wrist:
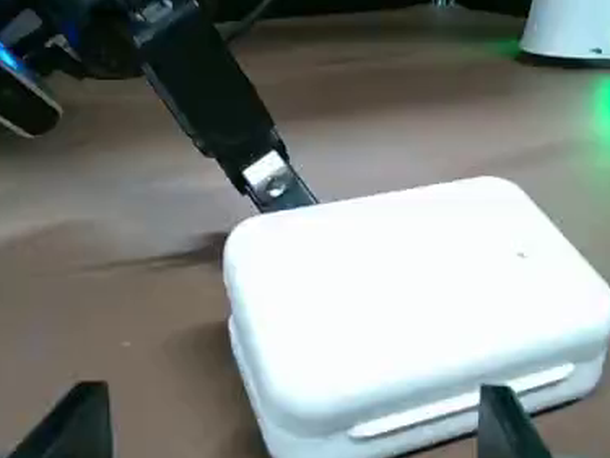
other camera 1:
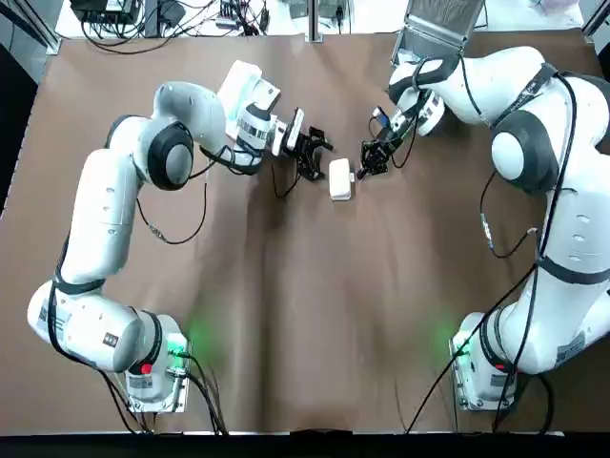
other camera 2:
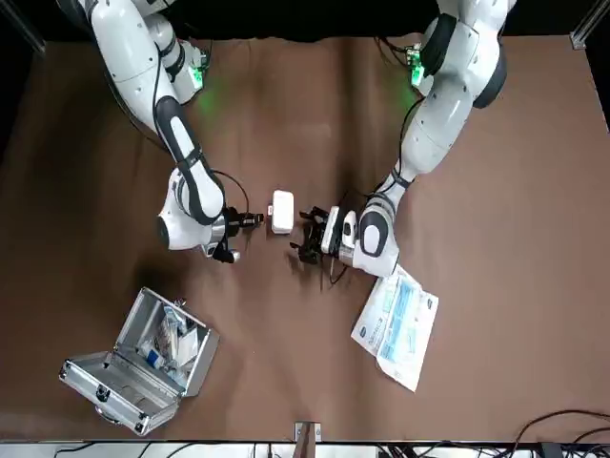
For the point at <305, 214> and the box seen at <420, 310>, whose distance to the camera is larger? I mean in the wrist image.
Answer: the point at <305, 214>
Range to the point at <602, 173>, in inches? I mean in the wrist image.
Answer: about 14.6 in
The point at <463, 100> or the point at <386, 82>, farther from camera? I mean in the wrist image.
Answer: the point at <386, 82>
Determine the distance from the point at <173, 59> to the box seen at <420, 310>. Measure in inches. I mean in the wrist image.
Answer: about 4.8 in
